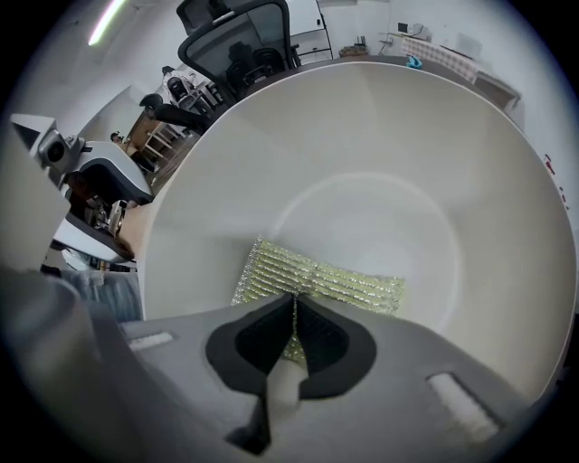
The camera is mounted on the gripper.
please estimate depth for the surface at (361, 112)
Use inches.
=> Roughly 3.9in from the viewpoint.
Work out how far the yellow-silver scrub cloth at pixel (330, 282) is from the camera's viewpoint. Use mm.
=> The yellow-silver scrub cloth at pixel (330, 282) sits about 116mm away.
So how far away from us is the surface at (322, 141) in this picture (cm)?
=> I'd say 12.4cm.
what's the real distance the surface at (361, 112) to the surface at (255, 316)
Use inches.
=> Approximately 7.2in.
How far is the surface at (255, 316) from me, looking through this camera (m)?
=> It's about 0.066m away.
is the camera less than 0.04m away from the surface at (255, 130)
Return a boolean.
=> false
